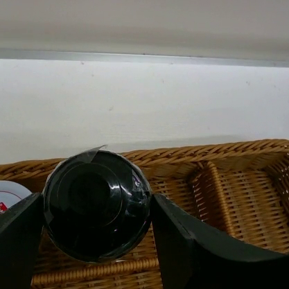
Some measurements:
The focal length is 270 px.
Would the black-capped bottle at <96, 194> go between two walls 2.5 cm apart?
No.
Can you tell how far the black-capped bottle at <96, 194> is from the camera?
13.1 cm.
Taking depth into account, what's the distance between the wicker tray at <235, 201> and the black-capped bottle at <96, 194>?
25.3 cm.
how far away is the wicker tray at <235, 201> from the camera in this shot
32.4 cm.
